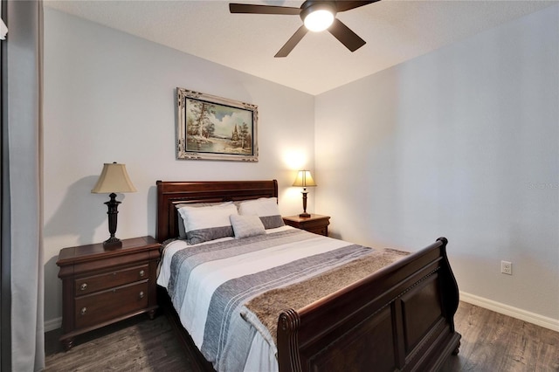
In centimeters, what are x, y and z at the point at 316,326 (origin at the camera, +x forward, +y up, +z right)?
(97, -55, 15)

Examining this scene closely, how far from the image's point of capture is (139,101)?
2572mm

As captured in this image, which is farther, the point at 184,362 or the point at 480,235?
the point at 480,235

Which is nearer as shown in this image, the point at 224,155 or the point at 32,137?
the point at 32,137

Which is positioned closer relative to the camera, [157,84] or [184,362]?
[184,362]

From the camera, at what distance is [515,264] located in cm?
236

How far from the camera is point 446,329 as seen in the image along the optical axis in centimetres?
182

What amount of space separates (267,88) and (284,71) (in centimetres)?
41

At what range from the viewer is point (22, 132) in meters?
1.40

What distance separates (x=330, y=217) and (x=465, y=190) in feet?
6.12

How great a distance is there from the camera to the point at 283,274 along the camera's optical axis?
166cm

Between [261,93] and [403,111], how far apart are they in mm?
1929

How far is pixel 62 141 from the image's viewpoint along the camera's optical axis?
2.18 m

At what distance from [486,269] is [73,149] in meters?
4.16

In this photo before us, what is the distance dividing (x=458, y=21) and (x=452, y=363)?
291cm

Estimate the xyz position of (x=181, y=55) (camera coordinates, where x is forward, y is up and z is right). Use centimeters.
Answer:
(284, 150, -113)

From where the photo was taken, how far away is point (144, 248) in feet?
7.22

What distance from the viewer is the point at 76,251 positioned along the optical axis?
6.79ft

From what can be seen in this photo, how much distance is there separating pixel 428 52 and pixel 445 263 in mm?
2425

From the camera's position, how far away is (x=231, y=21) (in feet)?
7.52

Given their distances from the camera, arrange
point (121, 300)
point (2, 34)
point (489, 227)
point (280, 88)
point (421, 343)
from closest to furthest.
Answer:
point (2, 34)
point (421, 343)
point (121, 300)
point (489, 227)
point (280, 88)

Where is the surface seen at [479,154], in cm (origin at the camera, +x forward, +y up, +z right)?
(255, 33, 208)

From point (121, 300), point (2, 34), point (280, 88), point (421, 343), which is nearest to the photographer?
point (2, 34)
